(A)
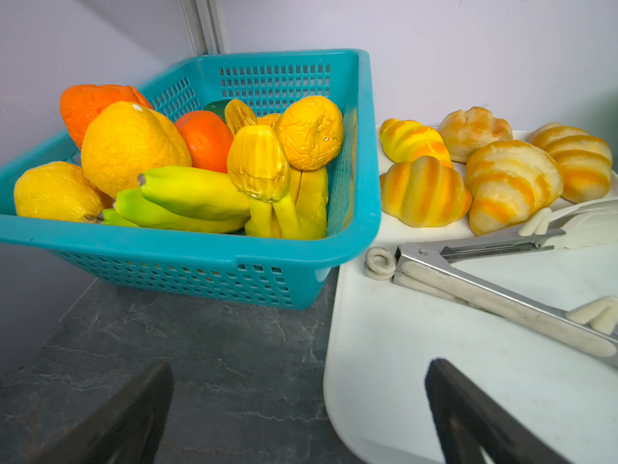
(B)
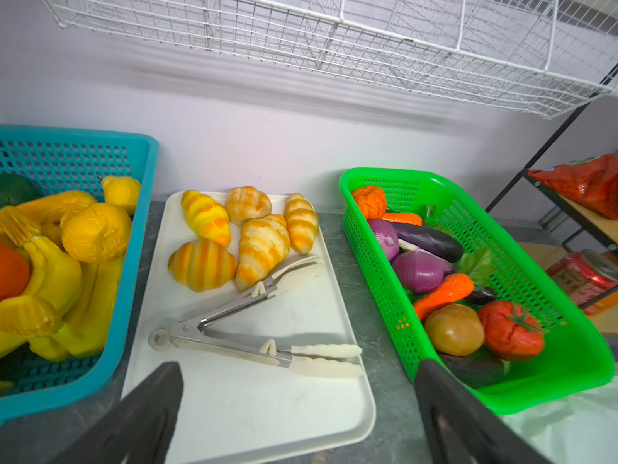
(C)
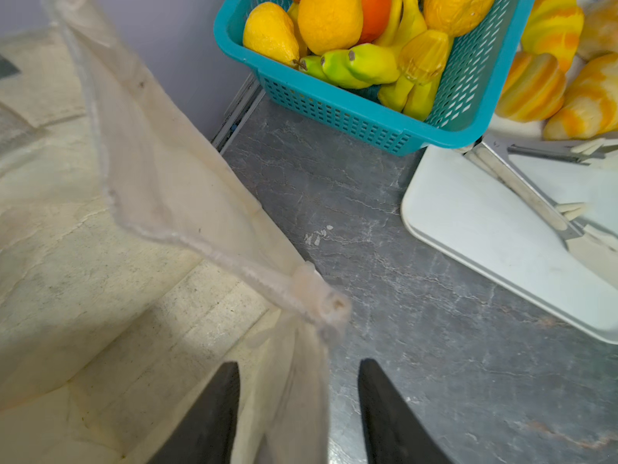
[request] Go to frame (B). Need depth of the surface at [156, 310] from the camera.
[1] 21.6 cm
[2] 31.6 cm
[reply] [2] 31.6 cm
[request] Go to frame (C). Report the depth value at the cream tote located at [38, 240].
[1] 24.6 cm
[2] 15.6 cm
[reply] [2] 15.6 cm
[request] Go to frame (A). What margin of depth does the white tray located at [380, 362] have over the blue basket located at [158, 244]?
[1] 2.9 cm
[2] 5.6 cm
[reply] [2] 5.6 cm
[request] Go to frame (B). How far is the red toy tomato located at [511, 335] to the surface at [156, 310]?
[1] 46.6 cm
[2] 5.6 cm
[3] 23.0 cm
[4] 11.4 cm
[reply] [1] 46.6 cm
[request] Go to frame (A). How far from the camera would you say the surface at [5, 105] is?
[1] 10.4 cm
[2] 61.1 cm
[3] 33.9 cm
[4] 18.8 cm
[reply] [4] 18.8 cm
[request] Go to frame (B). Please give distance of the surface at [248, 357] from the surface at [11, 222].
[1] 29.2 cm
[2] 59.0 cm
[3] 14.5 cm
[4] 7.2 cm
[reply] [1] 29.2 cm
